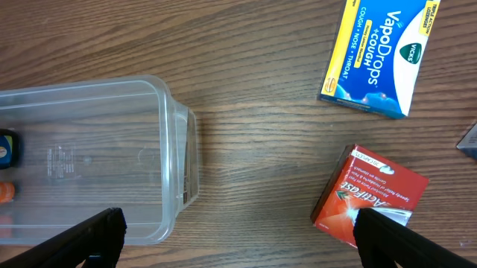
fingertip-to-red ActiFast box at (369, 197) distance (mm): 177
